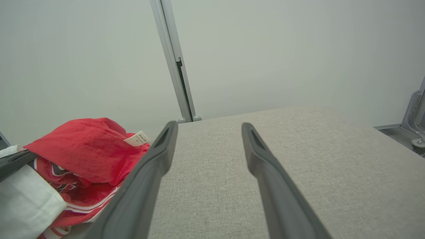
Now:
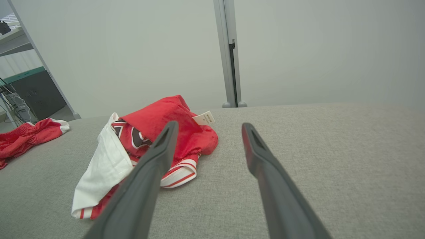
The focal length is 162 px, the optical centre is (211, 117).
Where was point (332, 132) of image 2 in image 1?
[263, 137]
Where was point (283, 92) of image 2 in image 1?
[233, 103]
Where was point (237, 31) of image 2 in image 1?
[182, 49]
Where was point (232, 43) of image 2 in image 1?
[179, 61]
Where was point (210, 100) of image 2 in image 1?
[165, 117]
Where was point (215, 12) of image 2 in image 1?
[158, 32]
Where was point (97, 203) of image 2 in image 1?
out of view
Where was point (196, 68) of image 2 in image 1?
[147, 87]
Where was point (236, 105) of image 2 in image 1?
[191, 120]
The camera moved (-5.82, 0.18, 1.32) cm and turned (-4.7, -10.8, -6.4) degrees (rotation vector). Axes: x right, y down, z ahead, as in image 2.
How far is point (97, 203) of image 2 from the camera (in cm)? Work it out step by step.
Match in image 1: out of view, so can't triangulate
Estimated depth: about 20.6 cm
